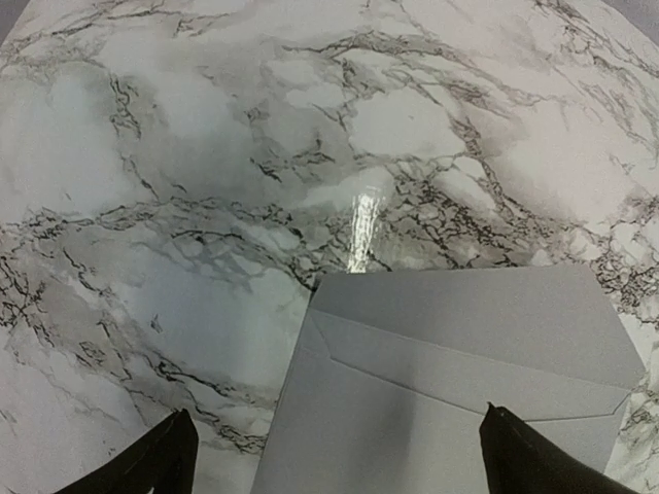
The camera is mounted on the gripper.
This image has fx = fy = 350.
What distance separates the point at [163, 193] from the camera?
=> Roughly 13.6 cm
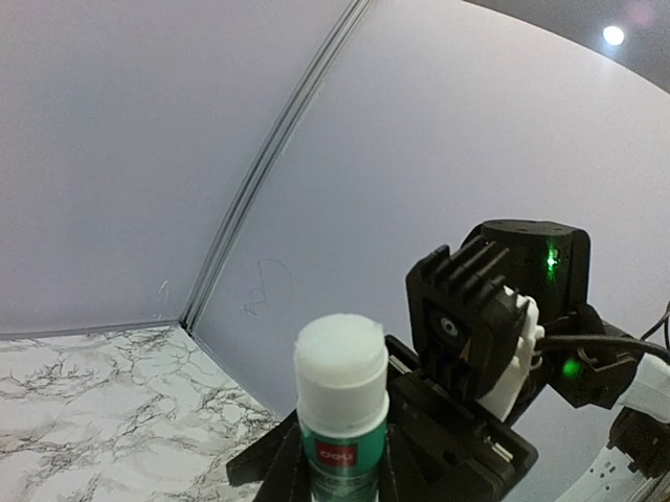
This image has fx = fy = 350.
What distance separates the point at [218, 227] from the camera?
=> Roughly 75.0 cm
